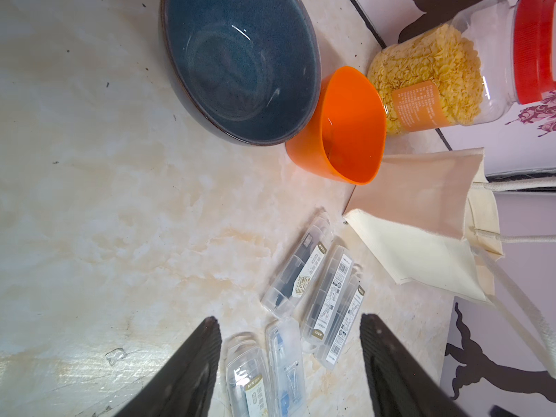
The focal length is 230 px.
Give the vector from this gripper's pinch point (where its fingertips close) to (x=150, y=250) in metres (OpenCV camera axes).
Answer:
(-0.115, -0.013, 0.113)

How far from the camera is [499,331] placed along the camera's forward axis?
643 mm

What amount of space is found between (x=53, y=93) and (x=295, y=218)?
241 millimetres

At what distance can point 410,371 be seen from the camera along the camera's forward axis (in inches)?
2.57

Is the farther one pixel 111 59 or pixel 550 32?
pixel 550 32

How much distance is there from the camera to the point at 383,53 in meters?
0.349

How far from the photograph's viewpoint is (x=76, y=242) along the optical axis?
7.13 inches

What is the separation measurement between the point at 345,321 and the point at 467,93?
0.331 meters

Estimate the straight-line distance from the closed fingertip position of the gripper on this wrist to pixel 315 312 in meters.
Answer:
0.238

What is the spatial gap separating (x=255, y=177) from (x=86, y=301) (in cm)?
17.5

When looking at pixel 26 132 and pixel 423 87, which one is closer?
pixel 26 132

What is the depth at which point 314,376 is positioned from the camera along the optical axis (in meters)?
0.348

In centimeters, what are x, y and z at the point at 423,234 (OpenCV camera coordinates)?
(17.9, 3.0, 27.9)

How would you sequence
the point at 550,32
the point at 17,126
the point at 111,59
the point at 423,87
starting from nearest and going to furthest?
the point at 17,126 < the point at 111,59 < the point at 550,32 < the point at 423,87

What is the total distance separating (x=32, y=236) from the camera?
0.550 feet

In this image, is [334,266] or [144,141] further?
[334,266]

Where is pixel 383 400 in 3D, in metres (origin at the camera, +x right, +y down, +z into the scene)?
(0.036, 0.061, 0.080)

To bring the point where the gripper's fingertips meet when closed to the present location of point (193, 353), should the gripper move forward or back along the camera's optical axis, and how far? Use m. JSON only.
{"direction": "back", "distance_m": 0.021}

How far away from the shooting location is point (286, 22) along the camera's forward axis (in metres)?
0.212

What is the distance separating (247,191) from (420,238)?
22.6cm

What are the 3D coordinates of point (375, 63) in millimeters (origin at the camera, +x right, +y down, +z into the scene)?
(153, -212, 351)

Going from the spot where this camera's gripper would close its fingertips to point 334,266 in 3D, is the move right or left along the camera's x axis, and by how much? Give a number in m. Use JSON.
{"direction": "right", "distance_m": 0.077}

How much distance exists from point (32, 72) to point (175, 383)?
0.210m

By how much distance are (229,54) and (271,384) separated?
0.346 m

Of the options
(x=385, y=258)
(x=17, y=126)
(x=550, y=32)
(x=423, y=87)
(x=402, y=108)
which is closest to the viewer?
(x=17, y=126)

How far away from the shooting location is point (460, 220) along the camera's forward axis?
244 millimetres

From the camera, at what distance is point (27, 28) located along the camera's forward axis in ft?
0.515
